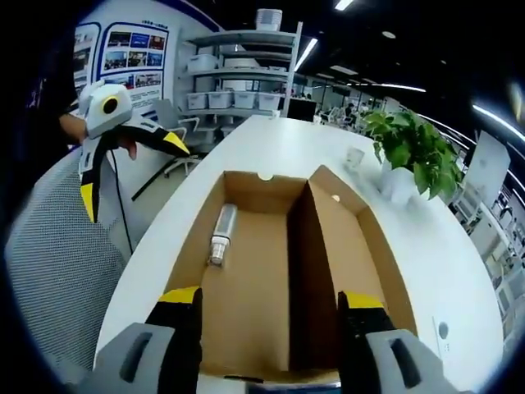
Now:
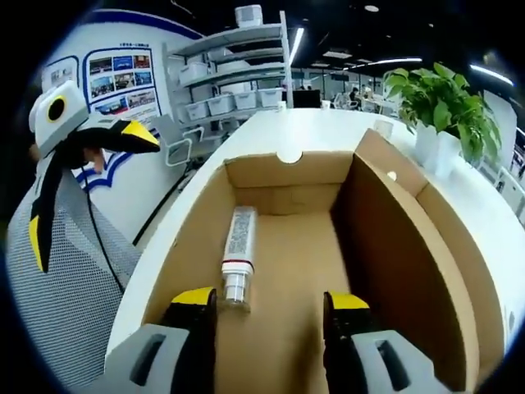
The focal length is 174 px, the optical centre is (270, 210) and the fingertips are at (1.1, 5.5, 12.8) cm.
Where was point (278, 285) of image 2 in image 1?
[244, 256]
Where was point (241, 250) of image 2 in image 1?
[224, 230]
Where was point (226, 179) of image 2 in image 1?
[223, 184]
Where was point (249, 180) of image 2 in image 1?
[238, 186]
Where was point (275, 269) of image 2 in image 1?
[244, 247]
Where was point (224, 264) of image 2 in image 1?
[213, 237]
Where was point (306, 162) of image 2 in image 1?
[275, 181]
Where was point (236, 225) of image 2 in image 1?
[223, 215]
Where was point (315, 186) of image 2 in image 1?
[279, 197]
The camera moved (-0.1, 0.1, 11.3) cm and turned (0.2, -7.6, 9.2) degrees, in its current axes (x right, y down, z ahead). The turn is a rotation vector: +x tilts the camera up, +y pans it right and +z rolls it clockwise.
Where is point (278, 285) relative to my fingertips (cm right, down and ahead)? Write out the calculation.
In image 1: (244, 256)
Lens distortion: too large to triangulate
Estimated depth ~ 15.7 cm
Right of the camera ~ 0.8 cm
Down from the camera ~ 7.2 cm
Offset = (right, down, depth) - fingertips = (0.8, 7.2, 15.7) - (1.1, 5.5, 12.8) = (-0.3, 1.7, 2.9) cm
Would closing now pinch that exact spot? no
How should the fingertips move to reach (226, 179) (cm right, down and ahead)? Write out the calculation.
In image 1: (223, 184)
Lens distortion: too large to triangulate
Estimated depth ~ 19.3 cm
Right of the camera ~ -5.1 cm
Down from the camera ~ -3.6 cm
Offset = (right, down, depth) - fingertips = (-5.1, -3.6, 19.3) - (1.1, 5.5, 12.8) = (-6.2, -9.1, 6.5) cm
Would closing now pinch that exact spot? no
